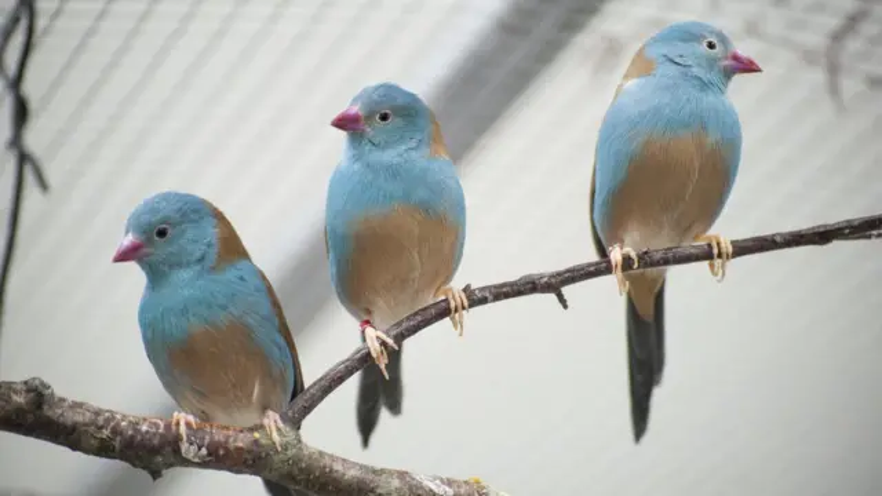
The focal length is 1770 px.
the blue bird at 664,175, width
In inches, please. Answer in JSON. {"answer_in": 1.5}
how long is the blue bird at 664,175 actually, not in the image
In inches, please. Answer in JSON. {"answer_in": 4.6}
